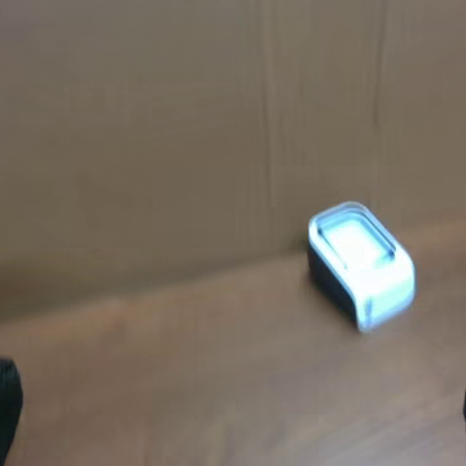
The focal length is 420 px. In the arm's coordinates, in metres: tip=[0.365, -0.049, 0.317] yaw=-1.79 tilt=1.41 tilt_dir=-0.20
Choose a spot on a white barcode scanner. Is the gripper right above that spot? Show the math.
White barcode scanner: at (360, 264)
Spot straight below the gripper: below the picture
Offset right in the picture: about 0.117 m
Offset up in the picture: about 0.320 m
Picture right, in the arm's axes = (cos(yaw), sin(yaw)) = (cos(-1.79), sin(-1.79)) = (-0.217, -0.976)
Picture up, in the arm's axes = (-sin(yaw), cos(yaw)) = (0.976, -0.217)
Move = offset right * picture right + offset up * picture up = 0.117 * (-0.217, -0.976) + 0.320 * (0.976, -0.217) = (0.287, -0.184) m
Target = tip + move = (0.365, -0.049) + (0.287, -0.184) = (0.652, -0.233) m
Distance to move = sqrt(0.287^2 + (-0.184)^2) = 0.341 m
Lined up (within 0.02 m)? 0.341 >= 0.02, so no
